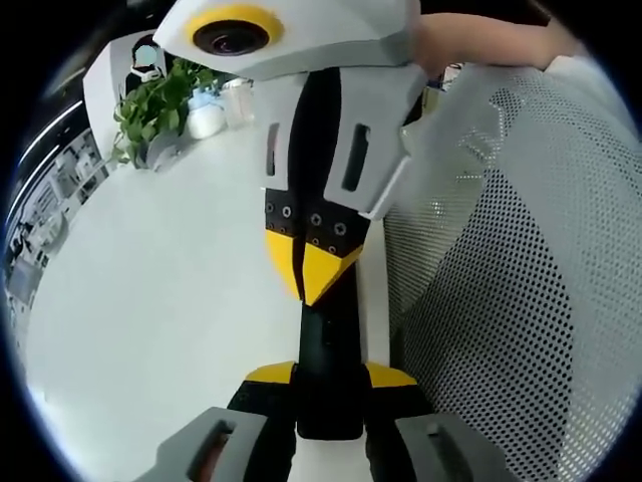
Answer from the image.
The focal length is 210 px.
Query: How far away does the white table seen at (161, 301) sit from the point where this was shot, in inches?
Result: 6.2 in, roughly.
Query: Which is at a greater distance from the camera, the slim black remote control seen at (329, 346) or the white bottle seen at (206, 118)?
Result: The white bottle is the more distant one.
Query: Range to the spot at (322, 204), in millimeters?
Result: Estimated at 103 mm.
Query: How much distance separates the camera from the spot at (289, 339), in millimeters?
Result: It's about 143 mm away.
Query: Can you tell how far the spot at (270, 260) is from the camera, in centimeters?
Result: Somewhere near 18.7 cm.
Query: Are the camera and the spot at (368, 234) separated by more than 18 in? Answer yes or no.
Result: No.
